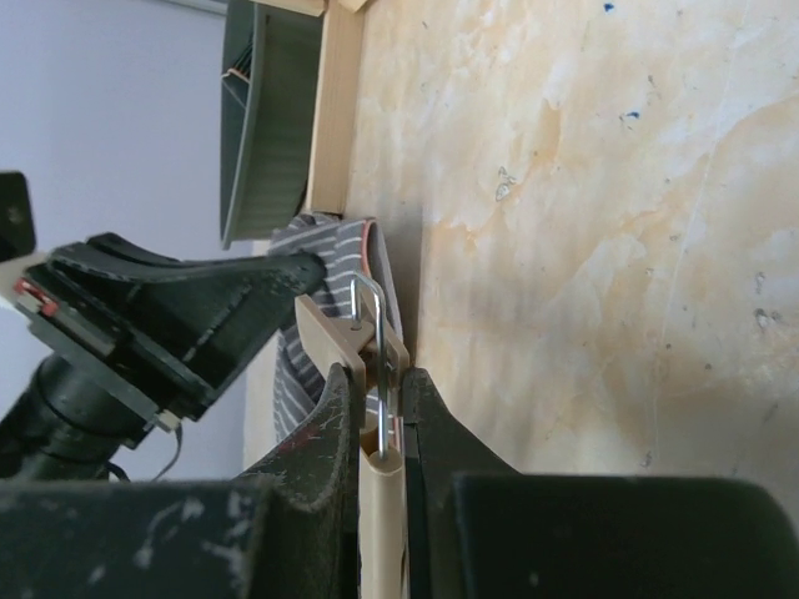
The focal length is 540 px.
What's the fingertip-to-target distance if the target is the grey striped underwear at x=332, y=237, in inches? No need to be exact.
The straight-line distance between the gripper tips and the grey striped underwear at x=332, y=237 is 5 inches.

